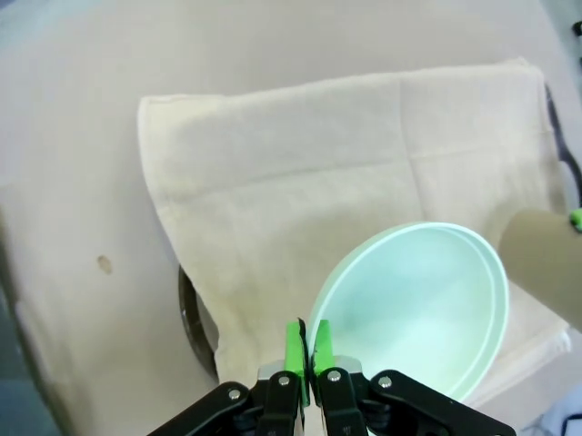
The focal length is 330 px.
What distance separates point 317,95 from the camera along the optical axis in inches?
8.93

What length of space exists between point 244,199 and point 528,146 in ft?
0.948

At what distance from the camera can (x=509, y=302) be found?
0.277 metres

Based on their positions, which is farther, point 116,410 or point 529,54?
point 529,54

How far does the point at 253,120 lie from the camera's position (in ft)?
0.730

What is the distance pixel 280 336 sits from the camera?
0.242m

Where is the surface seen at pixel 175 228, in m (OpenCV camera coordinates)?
(-0.076, 0.003, 0.210)

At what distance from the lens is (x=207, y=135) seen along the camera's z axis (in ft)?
0.714

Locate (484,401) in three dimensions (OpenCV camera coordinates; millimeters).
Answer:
(220, 203, 291)

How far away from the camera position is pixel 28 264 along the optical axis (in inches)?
8.69

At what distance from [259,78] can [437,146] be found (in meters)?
0.158

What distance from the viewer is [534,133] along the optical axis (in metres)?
0.272

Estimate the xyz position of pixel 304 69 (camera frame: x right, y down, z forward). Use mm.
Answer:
(11, -125, 250)

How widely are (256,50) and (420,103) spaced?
0.141 m

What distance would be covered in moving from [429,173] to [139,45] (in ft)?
0.875

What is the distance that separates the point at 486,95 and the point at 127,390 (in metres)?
0.418

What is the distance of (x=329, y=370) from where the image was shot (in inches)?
4.11

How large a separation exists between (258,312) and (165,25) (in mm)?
248

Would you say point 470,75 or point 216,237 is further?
point 470,75

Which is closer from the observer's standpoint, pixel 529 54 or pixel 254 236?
pixel 254 236

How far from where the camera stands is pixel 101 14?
8.70 inches
